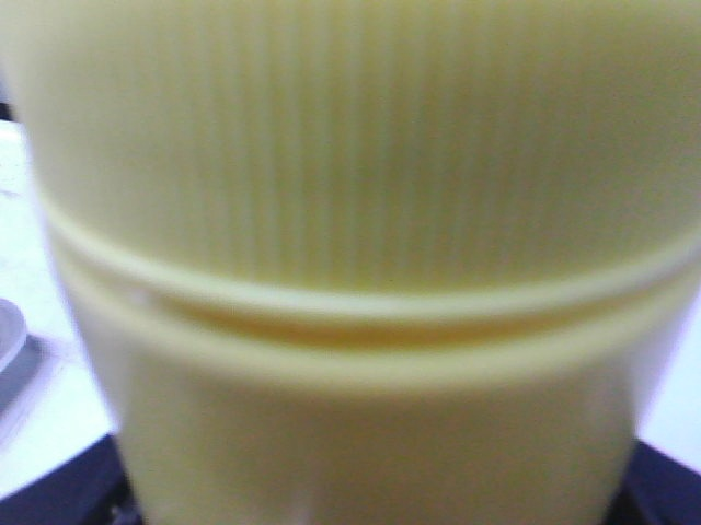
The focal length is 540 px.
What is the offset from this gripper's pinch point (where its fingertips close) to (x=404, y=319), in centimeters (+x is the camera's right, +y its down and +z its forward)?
(1.4, -1.1, 4.2)

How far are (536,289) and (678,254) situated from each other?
0.136 feet

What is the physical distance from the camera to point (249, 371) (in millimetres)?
91

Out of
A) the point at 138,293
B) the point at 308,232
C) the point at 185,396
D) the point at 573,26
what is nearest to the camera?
the point at 185,396

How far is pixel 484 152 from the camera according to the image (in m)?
0.139

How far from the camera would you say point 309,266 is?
0.539ft

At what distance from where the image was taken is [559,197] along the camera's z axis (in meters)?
0.154

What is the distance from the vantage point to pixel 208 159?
0.508 ft

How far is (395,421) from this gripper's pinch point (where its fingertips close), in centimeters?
3.0

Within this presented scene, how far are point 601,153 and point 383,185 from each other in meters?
0.057

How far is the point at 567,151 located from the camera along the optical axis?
0.137 metres

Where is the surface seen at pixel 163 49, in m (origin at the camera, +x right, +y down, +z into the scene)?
(-0.037, -0.040, 0.109)

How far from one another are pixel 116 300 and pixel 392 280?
0.305 ft

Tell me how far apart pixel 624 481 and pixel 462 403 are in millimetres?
28

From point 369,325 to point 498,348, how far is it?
38 mm

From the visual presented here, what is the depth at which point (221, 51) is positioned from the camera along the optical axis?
14.2cm

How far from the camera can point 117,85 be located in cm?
12.3

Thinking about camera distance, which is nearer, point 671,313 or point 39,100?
point 39,100

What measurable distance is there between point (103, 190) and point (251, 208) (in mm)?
50

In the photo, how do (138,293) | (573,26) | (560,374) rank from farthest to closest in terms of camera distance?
(138,293)
(560,374)
(573,26)

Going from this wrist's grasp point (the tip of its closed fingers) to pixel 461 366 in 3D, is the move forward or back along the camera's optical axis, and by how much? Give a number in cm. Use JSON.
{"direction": "back", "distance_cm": 2.0}

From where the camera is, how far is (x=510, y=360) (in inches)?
4.23

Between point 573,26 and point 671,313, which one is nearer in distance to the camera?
point 573,26

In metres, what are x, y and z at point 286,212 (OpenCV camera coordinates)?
(-0.018, -0.011, 0.159)

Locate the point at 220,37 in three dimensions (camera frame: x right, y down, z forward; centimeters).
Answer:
(-3.3, -5.6, 14.2)

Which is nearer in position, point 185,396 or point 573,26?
point 185,396

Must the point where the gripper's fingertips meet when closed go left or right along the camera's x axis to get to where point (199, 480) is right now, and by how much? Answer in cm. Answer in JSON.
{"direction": "left", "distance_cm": 2.3}
